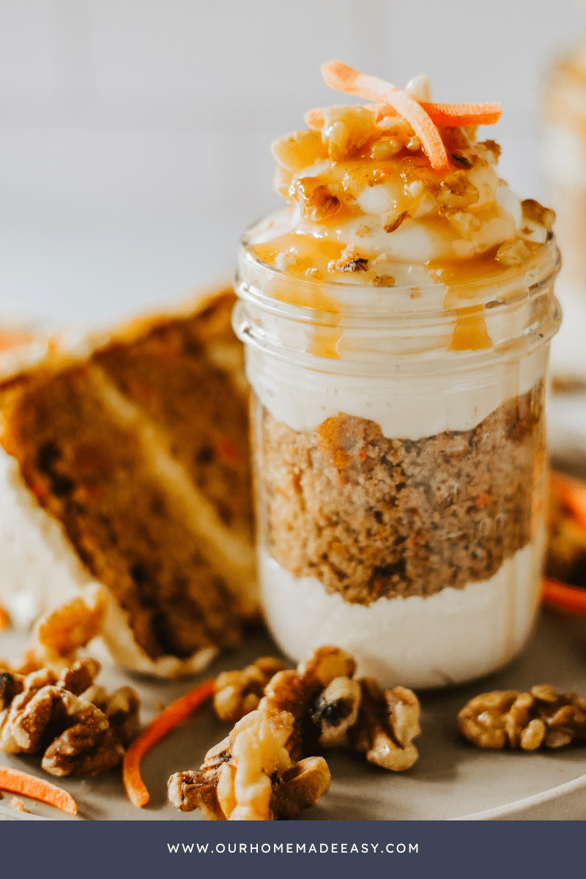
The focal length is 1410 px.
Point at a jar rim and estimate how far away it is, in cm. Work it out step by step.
Pixel: (401, 294)
Endpoints: (237, 288), (551, 280)
Span in pixels = √((551 − 237)² + (288 − 280)²) = 314 px
Actual span ≈ 6.8 cm
Distance from the camera = focal length × actual span / span in pixels = 1410 × 6.8 / 314 = 30.5 cm
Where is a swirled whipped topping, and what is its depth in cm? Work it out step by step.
Pixel: (395, 192)
Endpoints: (276, 179), (553, 212)
Span in pixels = √((553 − 276)² + (212 − 179)²) = 279 px
Actual span ≈ 6.1 cm
Distance from the camera = focal length × actual span / span in pixels = 1410 × 6.1 / 279 = 30.8 cm
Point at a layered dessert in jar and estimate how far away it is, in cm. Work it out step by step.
Pixel: (401, 387)
Endpoints: (387, 83), (409, 685)
Span in pixels = √((409 − 387)² + (685 − 83)²) = 602 px
Actual span ≈ 13.6 cm
Distance from the camera = focal length × actual span / span in pixels = 1410 × 13.6 / 602 = 31.9 cm
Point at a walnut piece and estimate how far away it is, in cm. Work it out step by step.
Pixel: (344, 709)
Endpoints: (269, 681), (413, 737)
Span in pixels = √((413 − 269)² + (737 − 681)²) = 155 px
Actual span ≈ 3.5 cm
Distance from the camera = focal length × actual span / span in pixels = 1410 × 3.5 / 155 = 31.8 cm
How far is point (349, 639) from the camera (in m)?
0.338
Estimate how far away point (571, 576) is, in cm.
38.3
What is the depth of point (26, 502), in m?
0.356
